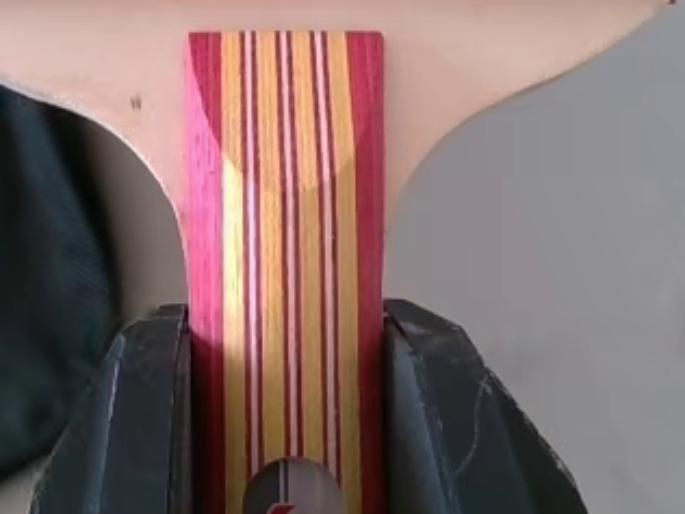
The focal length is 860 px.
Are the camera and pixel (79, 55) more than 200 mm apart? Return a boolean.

False

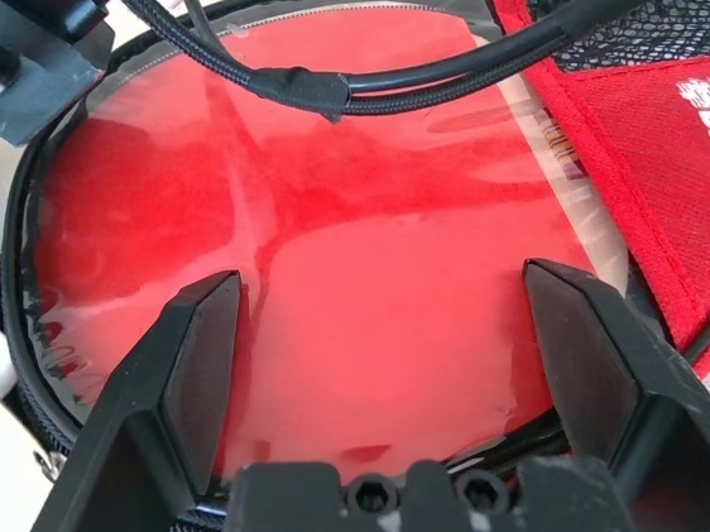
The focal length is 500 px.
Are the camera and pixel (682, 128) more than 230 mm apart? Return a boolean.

False

